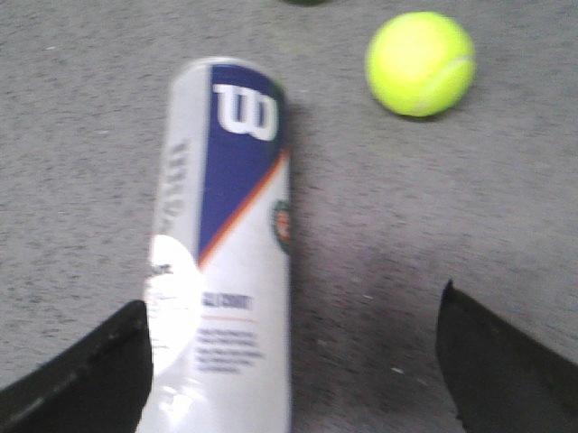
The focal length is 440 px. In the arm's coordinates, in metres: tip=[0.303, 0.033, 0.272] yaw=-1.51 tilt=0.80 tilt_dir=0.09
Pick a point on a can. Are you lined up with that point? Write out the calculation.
Can: at (227, 262)
Where the gripper would land, going straight down: (306, 377)
Error right in the picture ≈ -0.035 m
Error up in the picture ≈ 0.047 m
Picture right, in the arm's axes = (cos(yaw), sin(yaw)) = (cos(-1.51), sin(-1.51)) = (0.061, -0.998)
Picture up, in the arm's axes = (-sin(yaw), cos(yaw)) = (0.998, 0.061)
Move = error right · picture right + error up · picture up = -0.035 · (0.061, -0.998) + 0.047 · (0.998, 0.061) = (0.045, 0.038) m
New position = tip + move = (0.303, 0.033) + (0.045, 0.038) = (0.348, 0.071) m
Length of the move = √(0.045² + 0.038²) = 0.059 m
Lined up (within 0.02 m)? 0.059 ≥ 0.02, so no
